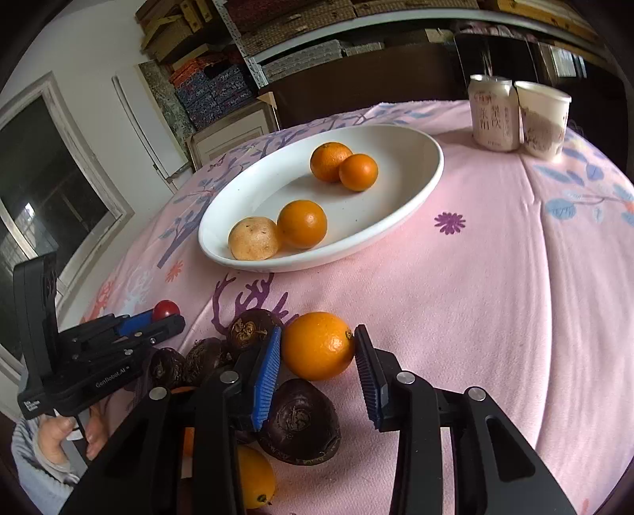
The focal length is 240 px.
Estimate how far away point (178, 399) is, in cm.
6.6
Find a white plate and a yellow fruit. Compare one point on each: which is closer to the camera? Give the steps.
White plate: pixel (408, 156), depth ≈ 22.3 cm
Yellow fruit: pixel (317, 344), depth ≈ 10.9 cm
Comparison: 10.9 < 22.3
Closer to the camera: yellow fruit
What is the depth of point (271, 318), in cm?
14.5
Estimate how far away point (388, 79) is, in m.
0.746
